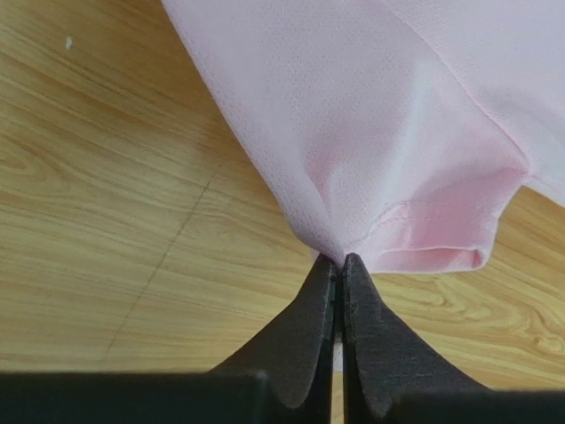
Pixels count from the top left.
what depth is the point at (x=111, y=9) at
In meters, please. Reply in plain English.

Along the camera's viewing axis, the point at (x=111, y=9) is 0.155 m out.

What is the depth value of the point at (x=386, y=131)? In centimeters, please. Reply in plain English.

In camera coordinates, the point at (x=386, y=131) has a depth of 20.1 cm.

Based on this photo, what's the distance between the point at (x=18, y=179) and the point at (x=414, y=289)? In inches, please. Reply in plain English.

The actual distance between the point at (x=18, y=179) and the point at (x=414, y=289) is close to 6.5 in.

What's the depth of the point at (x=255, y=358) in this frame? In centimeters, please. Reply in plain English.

The camera is separated from the point at (x=255, y=358) by 8.2 cm.

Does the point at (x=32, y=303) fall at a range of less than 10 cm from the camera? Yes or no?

no

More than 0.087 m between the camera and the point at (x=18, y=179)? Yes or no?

yes

